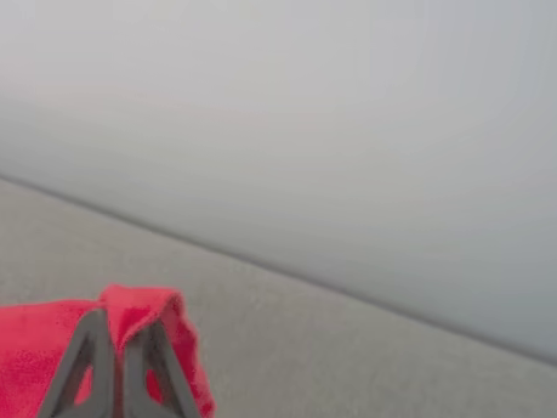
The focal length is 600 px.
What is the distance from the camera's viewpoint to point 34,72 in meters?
0.468

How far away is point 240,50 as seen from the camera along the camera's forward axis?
41.6 cm

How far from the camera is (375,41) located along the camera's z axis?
0.393m

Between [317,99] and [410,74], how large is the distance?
6.1 cm

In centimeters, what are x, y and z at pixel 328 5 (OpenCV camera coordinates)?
(2.7, -11.9, 37.8)

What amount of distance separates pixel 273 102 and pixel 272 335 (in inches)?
6.64

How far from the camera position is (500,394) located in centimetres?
37.3

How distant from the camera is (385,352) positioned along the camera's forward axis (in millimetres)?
374

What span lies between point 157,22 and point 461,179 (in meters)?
0.237

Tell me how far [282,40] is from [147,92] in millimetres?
117

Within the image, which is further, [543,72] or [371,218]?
[371,218]

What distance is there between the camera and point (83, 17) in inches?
16.35

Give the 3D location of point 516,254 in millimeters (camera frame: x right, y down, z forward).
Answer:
(168, 34, 504)

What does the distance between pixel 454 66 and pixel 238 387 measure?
22.7 cm

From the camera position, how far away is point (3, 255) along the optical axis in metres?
0.380

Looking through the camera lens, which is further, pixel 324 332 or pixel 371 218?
pixel 371 218

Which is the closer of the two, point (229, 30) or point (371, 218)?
point (229, 30)

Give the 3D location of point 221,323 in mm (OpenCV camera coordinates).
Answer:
(-34, 69, 367)

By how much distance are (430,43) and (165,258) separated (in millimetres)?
202

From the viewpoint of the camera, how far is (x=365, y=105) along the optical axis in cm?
43.4

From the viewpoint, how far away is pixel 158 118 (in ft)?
1.580
